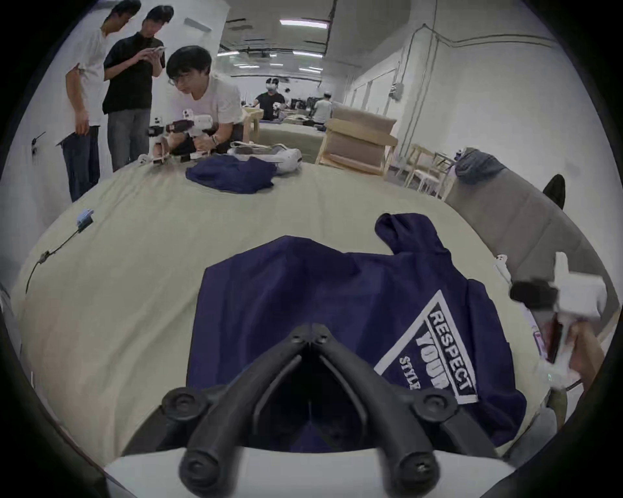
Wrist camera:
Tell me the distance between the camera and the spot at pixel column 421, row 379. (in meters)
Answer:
~0.196 m
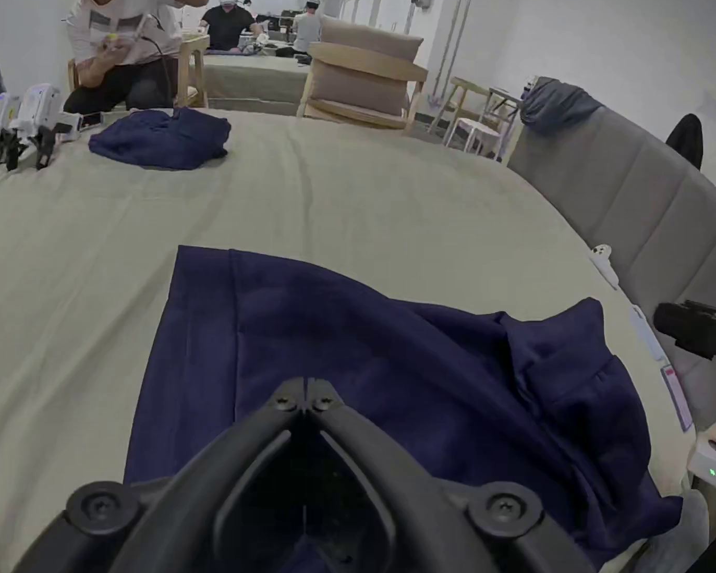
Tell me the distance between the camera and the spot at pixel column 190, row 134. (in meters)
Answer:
~0.418 m
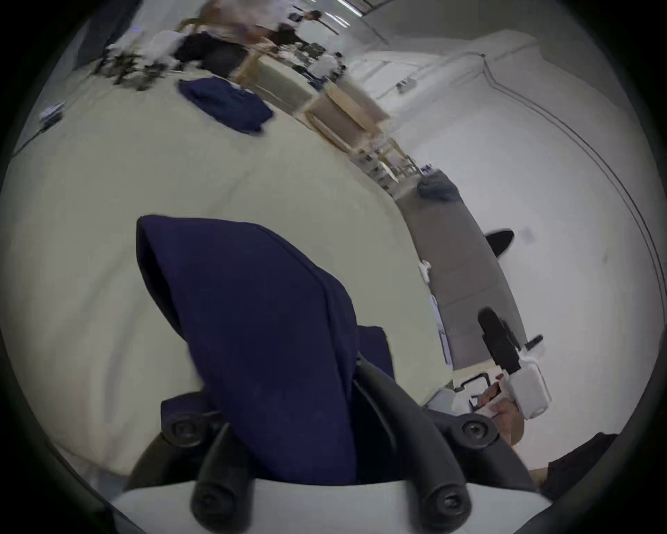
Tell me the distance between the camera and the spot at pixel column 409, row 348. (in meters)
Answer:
~0.522 m
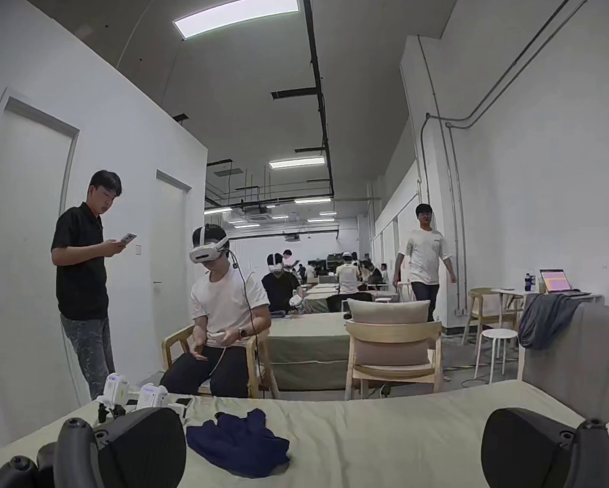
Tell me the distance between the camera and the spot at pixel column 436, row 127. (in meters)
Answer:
~3.549 m
